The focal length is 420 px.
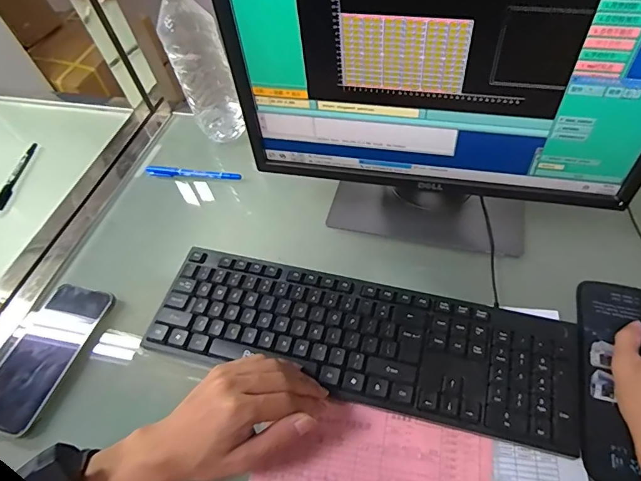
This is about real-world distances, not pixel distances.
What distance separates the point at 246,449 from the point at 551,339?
299 mm

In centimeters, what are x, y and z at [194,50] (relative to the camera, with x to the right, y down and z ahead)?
(-16.8, -25.6, 57.9)

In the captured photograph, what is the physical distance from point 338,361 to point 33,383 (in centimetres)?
31.2

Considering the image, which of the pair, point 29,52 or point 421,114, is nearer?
point 421,114

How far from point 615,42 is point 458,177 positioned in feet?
0.577

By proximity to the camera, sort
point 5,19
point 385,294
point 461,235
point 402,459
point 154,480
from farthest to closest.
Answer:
point 5,19 → point 461,235 → point 385,294 → point 402,459 → point 154,480

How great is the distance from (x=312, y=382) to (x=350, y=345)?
0.181 feet

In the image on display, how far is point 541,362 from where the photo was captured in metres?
0.381

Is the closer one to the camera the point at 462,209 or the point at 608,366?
the point at 608,366

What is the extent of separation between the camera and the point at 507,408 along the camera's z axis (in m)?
0.365

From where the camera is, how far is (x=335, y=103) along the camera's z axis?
0.407 metres

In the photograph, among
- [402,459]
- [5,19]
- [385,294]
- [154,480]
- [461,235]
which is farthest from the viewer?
[5,19]

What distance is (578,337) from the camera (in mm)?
395

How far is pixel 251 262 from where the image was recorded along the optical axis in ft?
1.602

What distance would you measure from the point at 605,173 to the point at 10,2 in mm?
1630

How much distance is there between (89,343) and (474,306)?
416mm

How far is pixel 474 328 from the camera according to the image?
40.8 cm

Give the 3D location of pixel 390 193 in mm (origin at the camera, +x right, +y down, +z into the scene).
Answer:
(92, -61, 537)

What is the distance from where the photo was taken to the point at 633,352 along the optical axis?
36.8 centimetres

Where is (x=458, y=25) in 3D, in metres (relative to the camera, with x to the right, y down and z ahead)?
(0.110, -0.171, 0.323)

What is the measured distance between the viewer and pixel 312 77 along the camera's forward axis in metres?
0.393

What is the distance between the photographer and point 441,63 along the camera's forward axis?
0.350m
